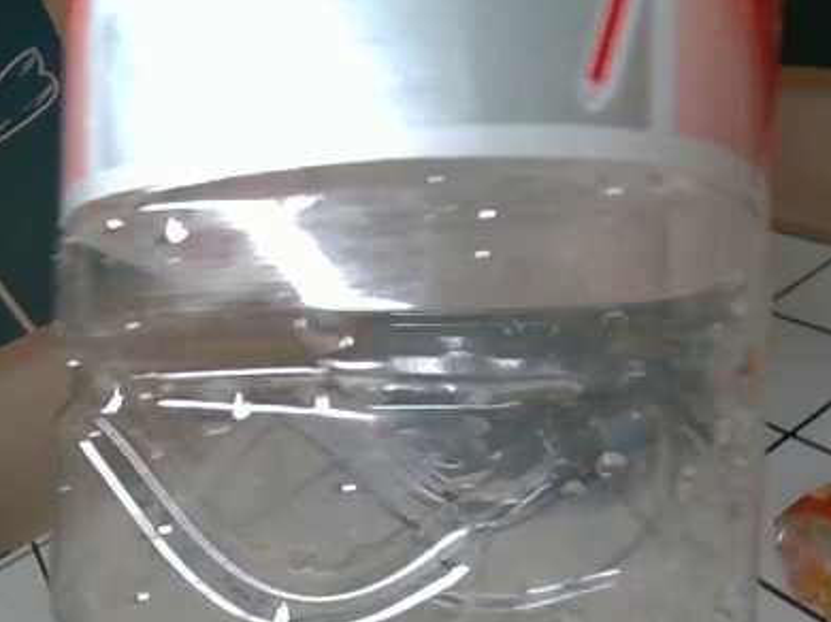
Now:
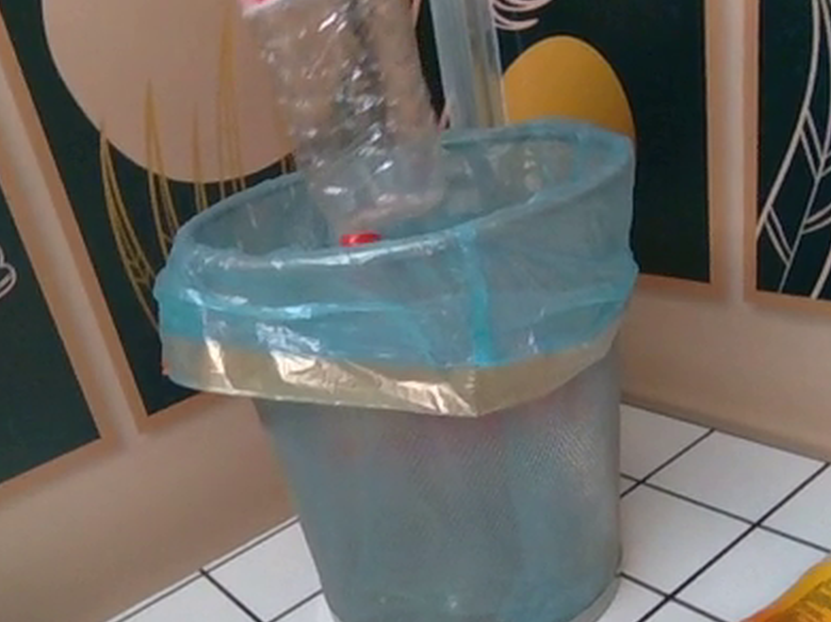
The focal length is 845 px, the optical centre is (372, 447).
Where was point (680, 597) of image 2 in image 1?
[802, 434]
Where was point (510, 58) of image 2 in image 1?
out of view
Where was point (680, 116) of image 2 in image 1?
out of view
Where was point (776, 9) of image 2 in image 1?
out of view
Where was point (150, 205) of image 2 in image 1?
out of view
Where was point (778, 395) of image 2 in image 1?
out of view
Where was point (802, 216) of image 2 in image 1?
out of view
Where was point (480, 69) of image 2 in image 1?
out of view
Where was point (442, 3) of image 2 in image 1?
out of view
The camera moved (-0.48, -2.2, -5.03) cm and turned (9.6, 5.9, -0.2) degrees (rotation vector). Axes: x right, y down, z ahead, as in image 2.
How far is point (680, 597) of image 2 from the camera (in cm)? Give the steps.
Match in image 1: (802, 434)
Lens distortion: small
Corrected for the turn = (802, 434) rotated by (-9.6, -5.9, 0.2) degrees = (701, 575)
Disparity in y = 575 - 597 = -22 px
Pixels from centre = 575 - 447 = 128 px
Depth = (focal length * move down - pixels from centre * move ahead) / disparity = (845 * (-2.2) - 128 * (-5.03)) / (-22) = (-1859 - (-643.84)) / (-22) = -1215.16 / (-22) = 55.2 cm
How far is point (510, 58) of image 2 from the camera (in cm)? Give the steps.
Match in image 1: out of view, so can't triangulate
Depth ~ 77.2 cm
